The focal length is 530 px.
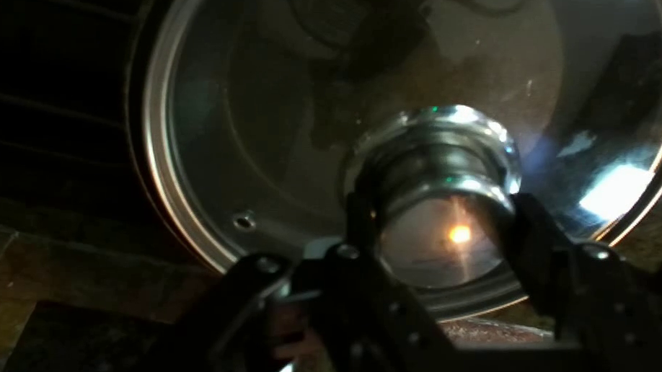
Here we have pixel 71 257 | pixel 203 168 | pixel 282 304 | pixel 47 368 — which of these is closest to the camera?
pixel 282 304

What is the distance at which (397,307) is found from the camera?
0.318ft

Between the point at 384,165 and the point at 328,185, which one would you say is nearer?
the point at 384,165

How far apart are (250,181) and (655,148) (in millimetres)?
147

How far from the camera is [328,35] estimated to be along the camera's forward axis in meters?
0.17

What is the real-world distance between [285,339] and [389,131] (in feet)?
0.25

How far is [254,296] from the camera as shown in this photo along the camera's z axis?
0.353ft

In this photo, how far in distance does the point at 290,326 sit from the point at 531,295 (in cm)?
6.8

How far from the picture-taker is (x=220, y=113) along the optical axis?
179 mm

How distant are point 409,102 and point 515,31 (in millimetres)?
41

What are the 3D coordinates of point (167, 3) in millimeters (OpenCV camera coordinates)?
(-46, -51, 148)

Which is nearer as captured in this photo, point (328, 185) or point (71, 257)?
point (328, 185)

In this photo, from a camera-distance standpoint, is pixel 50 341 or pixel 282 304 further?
pixel 50 341

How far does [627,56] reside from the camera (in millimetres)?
172

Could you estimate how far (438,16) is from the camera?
16.3 centimetres

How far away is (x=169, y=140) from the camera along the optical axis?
0.18m

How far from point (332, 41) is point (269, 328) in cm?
9.4

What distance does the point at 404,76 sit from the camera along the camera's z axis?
173 mm

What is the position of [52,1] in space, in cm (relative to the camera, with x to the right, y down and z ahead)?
(-10.8, -7.1, 20.5)

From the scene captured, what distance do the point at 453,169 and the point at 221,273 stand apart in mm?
104

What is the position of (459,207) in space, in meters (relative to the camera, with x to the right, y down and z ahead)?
(0.036, 0.006, 0.150)

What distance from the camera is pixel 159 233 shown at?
37.5 centimetres

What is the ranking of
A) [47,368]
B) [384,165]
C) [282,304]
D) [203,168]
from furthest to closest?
[47,368] → [203,168] → [384,165] → [282,304]
